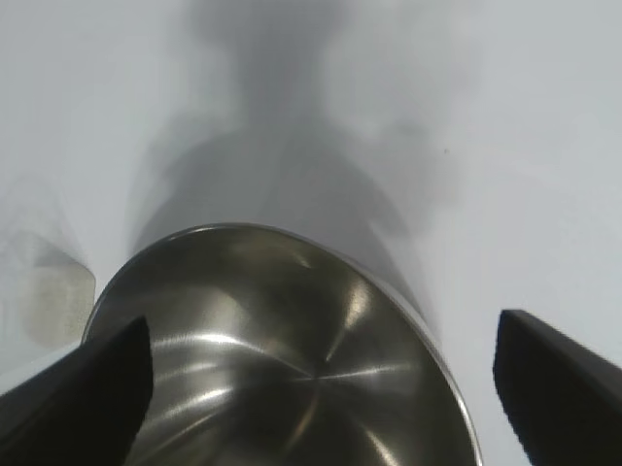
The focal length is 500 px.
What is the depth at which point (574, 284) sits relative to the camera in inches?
9.82

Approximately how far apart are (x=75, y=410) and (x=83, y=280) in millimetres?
295

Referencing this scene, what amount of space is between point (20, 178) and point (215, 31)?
188 millimetres

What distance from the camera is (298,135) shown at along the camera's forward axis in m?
0.30

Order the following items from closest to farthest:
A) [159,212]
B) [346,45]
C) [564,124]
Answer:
1. [564,124]
2. [346,45]
3. [159,212]

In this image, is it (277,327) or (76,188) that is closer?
(277,327)

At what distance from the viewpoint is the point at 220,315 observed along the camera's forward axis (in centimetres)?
30.1

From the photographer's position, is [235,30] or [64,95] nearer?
[235,30]

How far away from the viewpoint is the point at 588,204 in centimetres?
24.7

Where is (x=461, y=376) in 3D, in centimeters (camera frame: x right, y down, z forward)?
(7.9, 8.3, 26.9)

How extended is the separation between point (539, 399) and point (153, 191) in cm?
28.4

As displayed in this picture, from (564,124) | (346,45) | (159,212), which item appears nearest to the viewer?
(564,124)

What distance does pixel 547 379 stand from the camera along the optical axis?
98 millimetres

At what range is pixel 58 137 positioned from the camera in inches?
14.20

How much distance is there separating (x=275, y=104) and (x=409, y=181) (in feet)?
0.31

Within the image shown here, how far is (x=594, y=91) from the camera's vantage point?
0.24 meters

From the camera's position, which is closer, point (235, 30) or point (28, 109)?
point (235, 30)

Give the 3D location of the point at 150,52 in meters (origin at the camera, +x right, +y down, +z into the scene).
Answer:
(-0.109, -0.112, 0.332)

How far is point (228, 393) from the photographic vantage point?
30.9cm

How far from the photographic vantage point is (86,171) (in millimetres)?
353

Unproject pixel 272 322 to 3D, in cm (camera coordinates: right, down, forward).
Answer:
(-2.5, 6.0, 29.7)

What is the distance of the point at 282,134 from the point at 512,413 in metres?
0.22

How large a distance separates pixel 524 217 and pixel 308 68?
0.482 feet
